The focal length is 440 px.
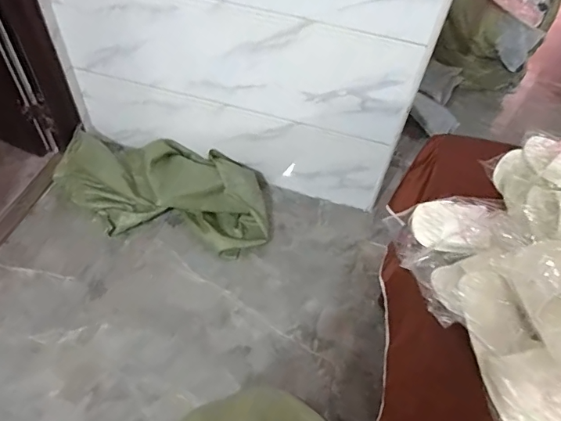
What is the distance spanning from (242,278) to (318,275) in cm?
31.6

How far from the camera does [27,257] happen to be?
1.697 m

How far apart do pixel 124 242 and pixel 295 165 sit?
2.562ft

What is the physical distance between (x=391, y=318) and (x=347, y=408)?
0.640 m

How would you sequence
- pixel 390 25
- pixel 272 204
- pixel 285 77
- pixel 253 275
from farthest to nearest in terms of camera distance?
pixel 272 204 > pixel 253 275 > pixel 285 77 > pixel 390 25

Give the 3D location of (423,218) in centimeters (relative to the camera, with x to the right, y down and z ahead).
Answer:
(29.4, 1.7, 90.1)

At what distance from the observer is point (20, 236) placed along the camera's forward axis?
5.833 feet

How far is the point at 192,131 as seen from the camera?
6.201ft

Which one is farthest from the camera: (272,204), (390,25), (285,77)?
(272,204)

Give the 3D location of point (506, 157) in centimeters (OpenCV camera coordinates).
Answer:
(47.8, -11.2, 92.9)

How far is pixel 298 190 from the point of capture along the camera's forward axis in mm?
2024

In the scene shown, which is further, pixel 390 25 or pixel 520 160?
pixel 390 25

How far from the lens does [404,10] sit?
4.254 feet

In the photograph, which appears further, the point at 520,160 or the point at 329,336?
the point at 329,336

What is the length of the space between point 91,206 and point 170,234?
34.6 centimetres

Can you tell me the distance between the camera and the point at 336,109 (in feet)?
5.407

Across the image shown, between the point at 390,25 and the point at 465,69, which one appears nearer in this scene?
the point at 390,25

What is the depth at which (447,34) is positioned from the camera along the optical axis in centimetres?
252.2

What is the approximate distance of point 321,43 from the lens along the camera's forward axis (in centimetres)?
144.1

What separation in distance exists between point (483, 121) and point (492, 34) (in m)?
0.494

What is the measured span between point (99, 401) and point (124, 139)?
1.125m

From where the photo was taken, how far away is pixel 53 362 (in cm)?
150.9

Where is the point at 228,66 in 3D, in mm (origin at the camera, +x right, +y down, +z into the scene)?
(-190, -530, 1612)
